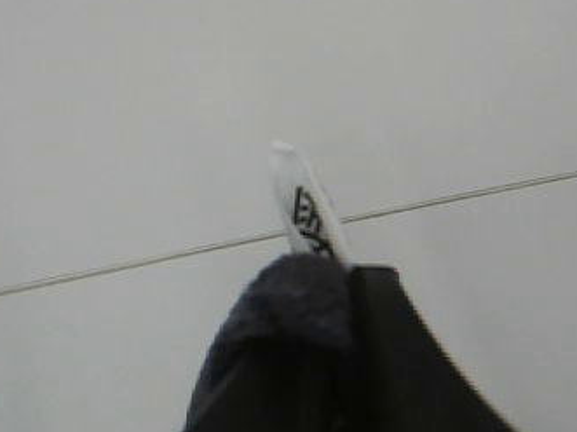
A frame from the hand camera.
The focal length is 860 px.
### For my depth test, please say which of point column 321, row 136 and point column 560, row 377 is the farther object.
point column 321, row 136

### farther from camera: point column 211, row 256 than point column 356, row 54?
no

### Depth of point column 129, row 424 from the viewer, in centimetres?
48.0 centimetres

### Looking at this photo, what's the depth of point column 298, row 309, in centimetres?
10.4 centimetres

